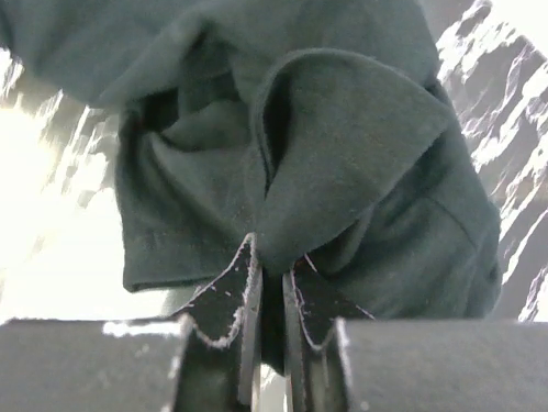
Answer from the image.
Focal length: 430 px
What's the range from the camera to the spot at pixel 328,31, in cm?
20.9 centimetres
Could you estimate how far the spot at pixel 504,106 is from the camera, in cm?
46.7 centimetres
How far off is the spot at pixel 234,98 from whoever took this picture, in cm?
23.3 centimetres
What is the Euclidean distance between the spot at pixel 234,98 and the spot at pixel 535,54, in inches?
16.4 inches
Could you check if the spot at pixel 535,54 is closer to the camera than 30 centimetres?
no
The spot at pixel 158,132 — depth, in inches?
9.8 inches
